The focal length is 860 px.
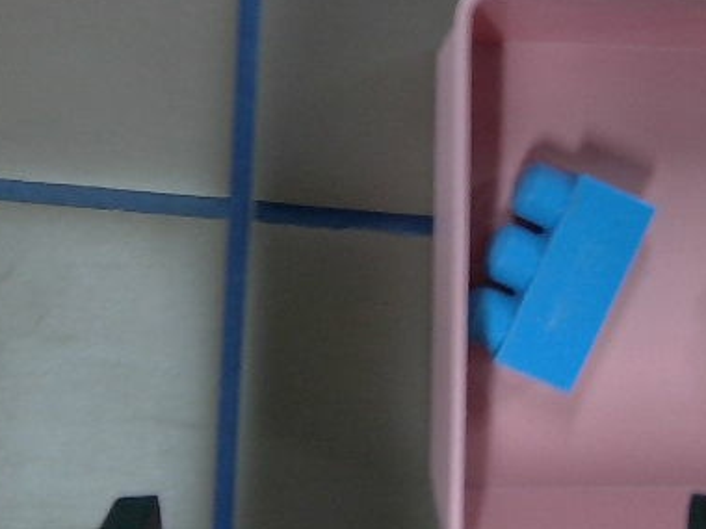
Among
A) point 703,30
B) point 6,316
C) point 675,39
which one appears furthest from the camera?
point 6,316

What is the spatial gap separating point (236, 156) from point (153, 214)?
4.8 centimetres

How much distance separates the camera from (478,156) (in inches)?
15.97

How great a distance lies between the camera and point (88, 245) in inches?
16.02

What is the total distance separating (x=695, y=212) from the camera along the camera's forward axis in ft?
1.37

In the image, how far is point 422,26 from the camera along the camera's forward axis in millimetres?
397

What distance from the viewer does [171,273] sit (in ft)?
1.35

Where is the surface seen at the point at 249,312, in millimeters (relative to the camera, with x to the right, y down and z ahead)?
(-49, 23, 416)

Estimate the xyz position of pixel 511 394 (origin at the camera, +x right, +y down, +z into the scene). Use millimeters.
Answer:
(78, 64, 428)

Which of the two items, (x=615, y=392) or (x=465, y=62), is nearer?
(x=465, y=62)

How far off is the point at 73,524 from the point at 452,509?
20.1 centimetres

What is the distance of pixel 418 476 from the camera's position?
0.43m

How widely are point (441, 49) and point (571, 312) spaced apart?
13.4 centimetres

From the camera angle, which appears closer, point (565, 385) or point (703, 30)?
point (703, 30)

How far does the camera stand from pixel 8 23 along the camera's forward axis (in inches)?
15.26

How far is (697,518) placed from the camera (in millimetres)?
144

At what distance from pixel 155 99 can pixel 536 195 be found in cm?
18.0

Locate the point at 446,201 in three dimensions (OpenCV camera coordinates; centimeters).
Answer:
(3.9, -2.6, 35.5)

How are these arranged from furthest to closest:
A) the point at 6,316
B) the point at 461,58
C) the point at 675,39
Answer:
the point at 6,316 > the point at 675,39 > the point at 461,58

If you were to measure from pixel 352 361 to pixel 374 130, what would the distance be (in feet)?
0.37

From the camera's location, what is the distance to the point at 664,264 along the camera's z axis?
421 mm

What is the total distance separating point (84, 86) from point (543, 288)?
0.23 meters
